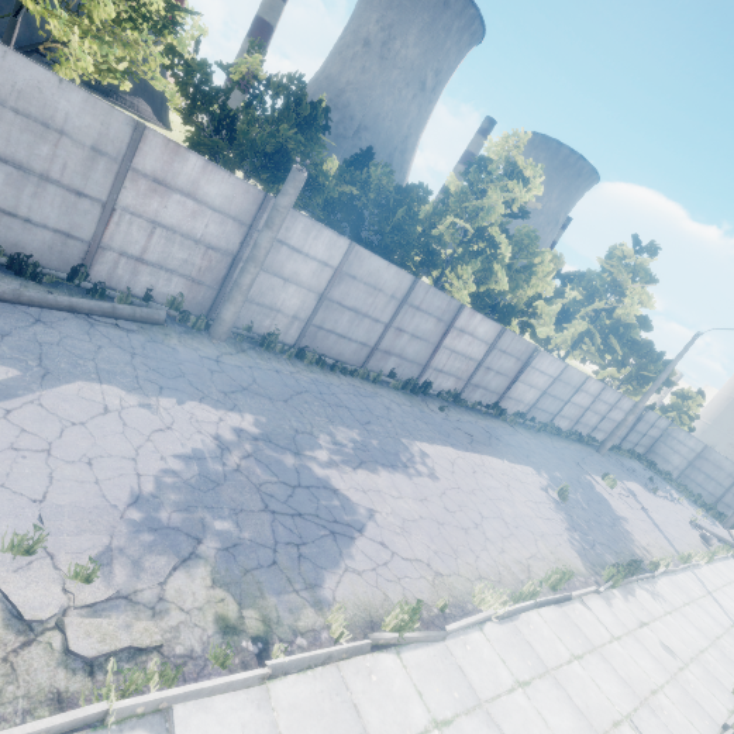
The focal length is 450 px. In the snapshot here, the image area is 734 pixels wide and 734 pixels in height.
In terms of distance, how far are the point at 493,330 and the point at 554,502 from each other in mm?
7302

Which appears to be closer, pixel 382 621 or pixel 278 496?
pixel 382 621

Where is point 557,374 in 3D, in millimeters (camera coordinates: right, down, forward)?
(9709, 361, 22654)

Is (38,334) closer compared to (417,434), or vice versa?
(38,334)

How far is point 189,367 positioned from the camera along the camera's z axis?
9689mm

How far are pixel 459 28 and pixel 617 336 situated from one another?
78225 mm

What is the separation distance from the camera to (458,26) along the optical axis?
7824 centimetres

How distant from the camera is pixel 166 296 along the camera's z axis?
11.3m

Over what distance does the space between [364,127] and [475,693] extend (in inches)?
3415

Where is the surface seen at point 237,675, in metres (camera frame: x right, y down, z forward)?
(-1.28, 3.06, 4.50)

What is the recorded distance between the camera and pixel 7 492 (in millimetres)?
5088

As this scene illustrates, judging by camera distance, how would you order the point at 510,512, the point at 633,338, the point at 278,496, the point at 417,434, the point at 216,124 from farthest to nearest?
1. the point at 633,338
2. the point at 216,124
3. the point at 417,434
4. the point at 510,512
5. the point at 278,496

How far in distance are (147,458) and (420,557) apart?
16.1 ft

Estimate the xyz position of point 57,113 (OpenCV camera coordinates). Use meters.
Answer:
(-5.90, -4.84, 8.80)

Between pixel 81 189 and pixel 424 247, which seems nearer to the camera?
pixel 81 189

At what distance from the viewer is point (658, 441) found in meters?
36.7

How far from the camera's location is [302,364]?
44.1 ft

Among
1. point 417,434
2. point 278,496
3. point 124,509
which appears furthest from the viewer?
point 417,434

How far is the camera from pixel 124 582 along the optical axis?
16.0 feet

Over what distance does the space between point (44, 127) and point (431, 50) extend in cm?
8802

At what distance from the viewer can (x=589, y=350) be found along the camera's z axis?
26.5 meters

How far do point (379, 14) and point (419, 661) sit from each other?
9521cm

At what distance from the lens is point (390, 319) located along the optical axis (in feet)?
51.1
